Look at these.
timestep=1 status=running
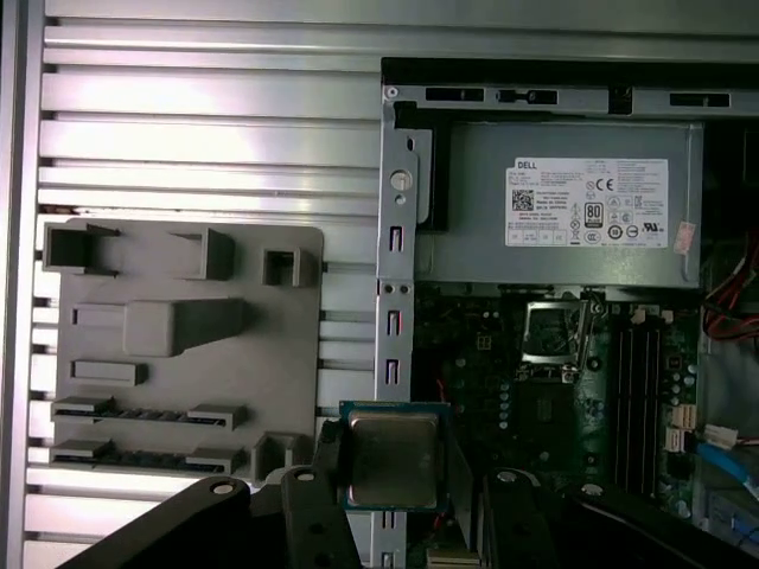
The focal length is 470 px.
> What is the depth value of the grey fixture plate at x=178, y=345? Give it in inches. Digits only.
10.0
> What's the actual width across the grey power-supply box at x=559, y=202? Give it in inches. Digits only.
3.0
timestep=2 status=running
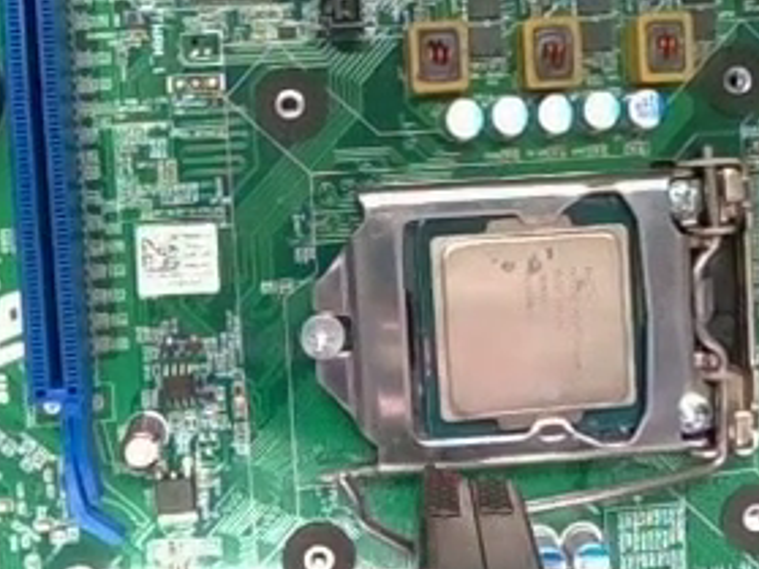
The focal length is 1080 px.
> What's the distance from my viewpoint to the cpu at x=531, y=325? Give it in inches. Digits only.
6.9
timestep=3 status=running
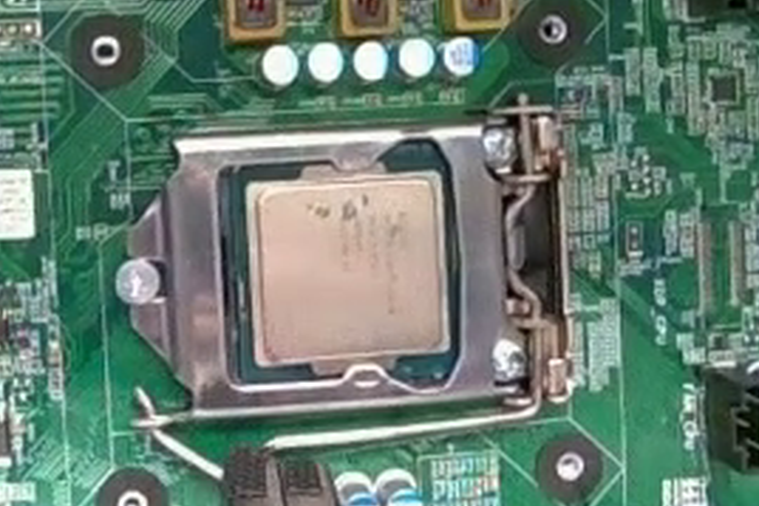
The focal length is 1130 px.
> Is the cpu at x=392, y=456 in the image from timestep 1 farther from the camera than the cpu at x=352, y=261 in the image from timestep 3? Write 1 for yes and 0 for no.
0
